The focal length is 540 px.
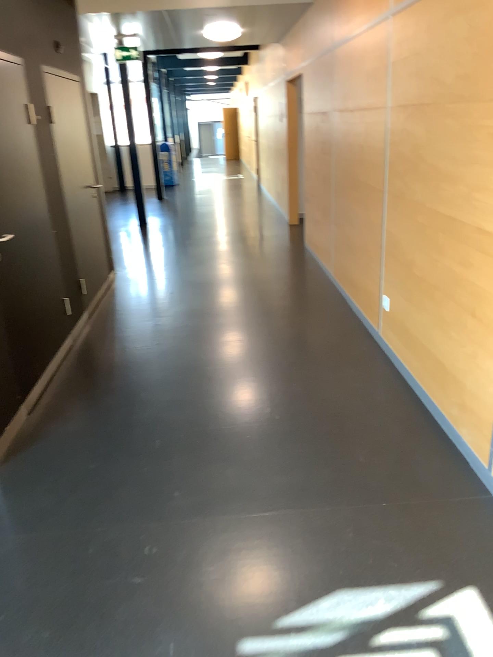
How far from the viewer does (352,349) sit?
3762 mm

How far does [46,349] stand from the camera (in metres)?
3.68

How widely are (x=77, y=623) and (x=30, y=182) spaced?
9.62 feet

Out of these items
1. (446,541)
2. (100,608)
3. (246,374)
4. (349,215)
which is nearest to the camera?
(100,608)

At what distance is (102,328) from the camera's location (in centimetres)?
438

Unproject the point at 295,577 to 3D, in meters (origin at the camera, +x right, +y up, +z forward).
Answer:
(0.18, -0.90, 1.92)

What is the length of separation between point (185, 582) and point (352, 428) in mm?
1225

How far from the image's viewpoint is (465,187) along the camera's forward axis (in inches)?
88.5

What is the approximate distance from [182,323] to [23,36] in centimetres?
234

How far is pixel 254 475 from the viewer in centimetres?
250

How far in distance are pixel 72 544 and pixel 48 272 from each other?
7.62ft

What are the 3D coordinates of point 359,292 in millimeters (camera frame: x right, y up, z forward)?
(846, 213, 4039)

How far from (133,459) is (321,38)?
3912mm

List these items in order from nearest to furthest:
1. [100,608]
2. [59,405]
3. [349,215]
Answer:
[100,608] < [59,405] < [349,215]

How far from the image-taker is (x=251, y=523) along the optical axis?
2191 millimetres

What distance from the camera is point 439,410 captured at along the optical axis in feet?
8.99

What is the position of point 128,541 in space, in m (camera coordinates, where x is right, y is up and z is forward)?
(-0.46, -0.87, 2.14)

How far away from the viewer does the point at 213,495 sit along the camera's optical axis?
2371 mm

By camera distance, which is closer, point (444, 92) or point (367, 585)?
point (367, 585)

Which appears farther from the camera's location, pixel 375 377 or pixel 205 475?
pixel 375 377

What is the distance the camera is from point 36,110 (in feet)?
12.9

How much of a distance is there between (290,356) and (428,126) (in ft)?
5.64

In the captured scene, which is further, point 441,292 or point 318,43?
point 318,43
